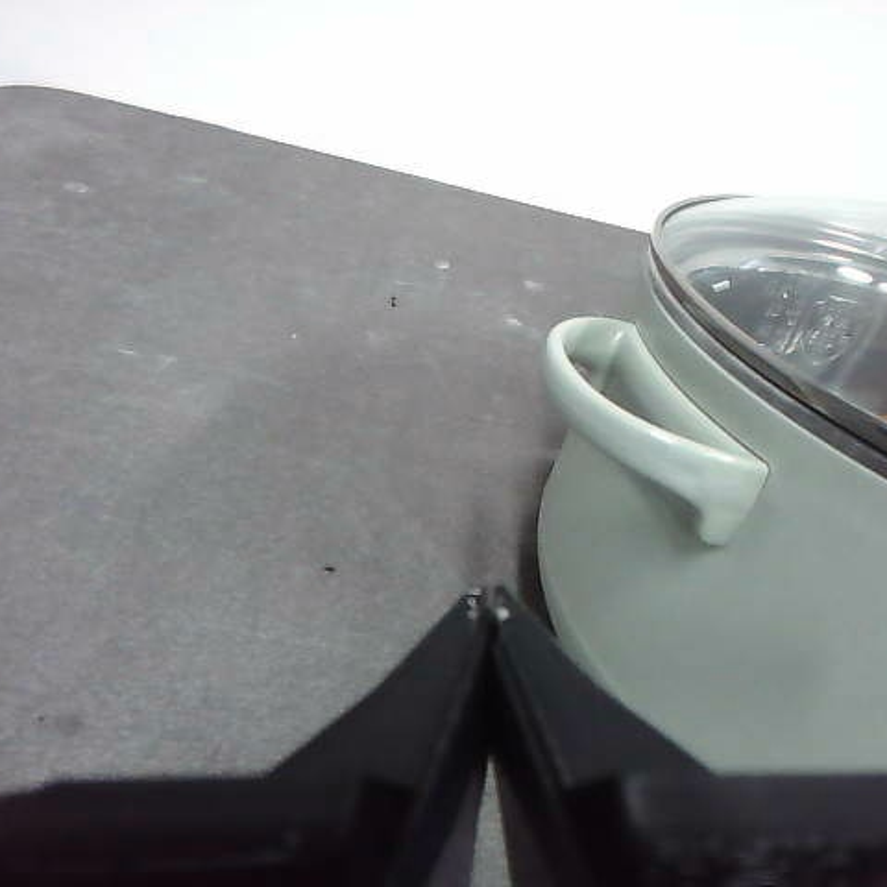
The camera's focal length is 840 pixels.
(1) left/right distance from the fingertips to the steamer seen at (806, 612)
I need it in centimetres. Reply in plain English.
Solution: 7.4 centimeters to the right.
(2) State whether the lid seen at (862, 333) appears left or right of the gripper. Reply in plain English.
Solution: Right for the lid seen at (862, 333).
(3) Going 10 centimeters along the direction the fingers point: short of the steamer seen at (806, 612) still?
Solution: No.
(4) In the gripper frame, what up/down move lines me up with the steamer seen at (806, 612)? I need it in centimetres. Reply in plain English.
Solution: It's 3.2 centimeters down.
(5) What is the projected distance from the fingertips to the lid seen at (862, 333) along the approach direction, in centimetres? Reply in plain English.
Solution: Close to 20.5 centimeters.
